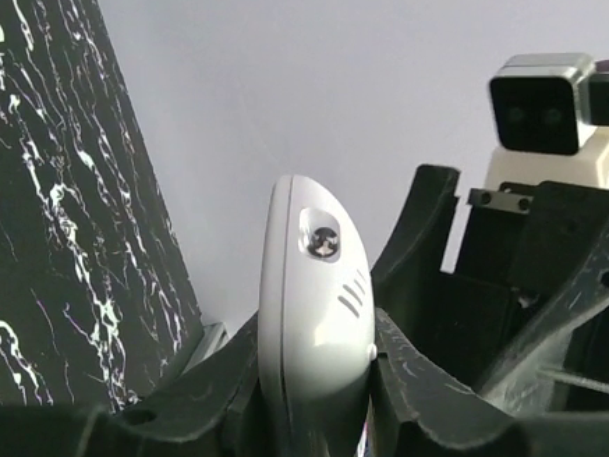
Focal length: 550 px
The point at column 130, row 160 closer than the remote at column 315, row 286? Answer yes or no. Answer: No.
Length of the straight line joining the remote at column 315, row 286 and the point at column 517, row 238? Answer in millimetres. Roughly is fine. Answer: 194
Camera-to-point at column 31, row 28 range? Answer in millimetres. Roughly is fine. Answer: 500
Is it the point at column 250, row 176 or the point at column 52, row 255 that's closer to the camera? Answer: point at column 52, row 255
distance from the point at column 181, row 234 to the point at column 52, row 255? Answer in millimetres. Roughly is fine. Answer: 349
Is the distance from the camera to the point at column 181, row 234 smaller than the distance from the camera to the point at column 517, row 238? Answer yes or no. Answer: No.
Measure the point at column 441, row 31 to the point at column 250, row 176, straight line. Answer in millimetres. Roughly is fine. Answer: 326
Estimate the distance from the camera to the point at column 441, row 31. Answer in millimetres. Roughly is fine. Answer: 726
